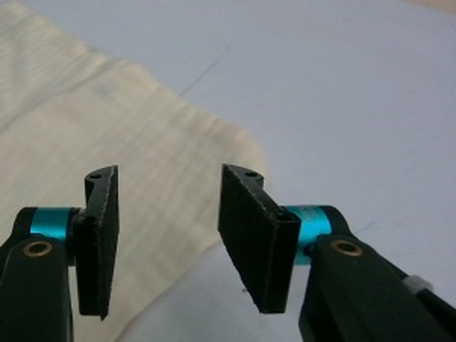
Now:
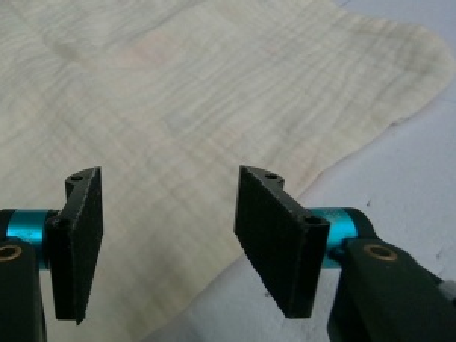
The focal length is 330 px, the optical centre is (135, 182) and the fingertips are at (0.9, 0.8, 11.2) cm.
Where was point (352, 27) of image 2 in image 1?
[185, 125]
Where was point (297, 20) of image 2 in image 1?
[138, 116]
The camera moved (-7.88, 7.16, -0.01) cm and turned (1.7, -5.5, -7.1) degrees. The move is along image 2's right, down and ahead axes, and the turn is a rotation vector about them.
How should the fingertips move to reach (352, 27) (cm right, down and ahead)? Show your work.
In image 1: (185, 125)
Lens distortion: small
With the camera's turn undone = (185, 125) rotated by (-1.7, 5.5, 7.1) degrees = (224, 143)
Parallax in x = 224 - 352 = -128 px
Pixels from centre = 224 - 135 = 89 px
Depth = (focal length × move right - pixels from centre × move ahead) / parallax = (330 × (-7.88) - 89 × (-0.01)) / (-128) = (-2600.4 - (-0.89)) / (-128) = -2599.51 / (-128) = 20.3 cm
Right of the camera ≈ 13.5 cm
Down from the camera ≈ -9.6 cm
From the fingertips = (right, down, depth) - fingertips = (13.5, -9.6, 20.3) - (0.9, 0.8, 11.2) = (12.6, -10.4, 9.1) cm
Is that point where the fingertips would close? no
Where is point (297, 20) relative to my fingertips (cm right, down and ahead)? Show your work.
In image 1: (138, 116)
Lens distortion: small
With the camera's turn undone = (138, 116) rotated by (-1.7, 5.5, 7.1) degrees = (177, 129)
Parallax in x = 177 - 297 = -120 px
Pixels from centre = 177 - 135 = 42 px
Depth = (focal length × move right - pixels from centre × move ahead) / parallax = (330 × (-7.88) - 42 × (-0.01)) / (-120) = (-2600.4 - (-0.42)) / (-120) = -2599.98 / (-120) = 21.7 cm
Right of the camera ≈ 10.8 cm
Down from the camera ≈ -10.8 cm
From the fingertips = (right, down, depth) - fingertips = (10.8, -10.8, 21.7) - (0.9, 0.8, 11.2) = (9.9, -11.6, 10.5) cm
Is that point where the fingertips would close? no
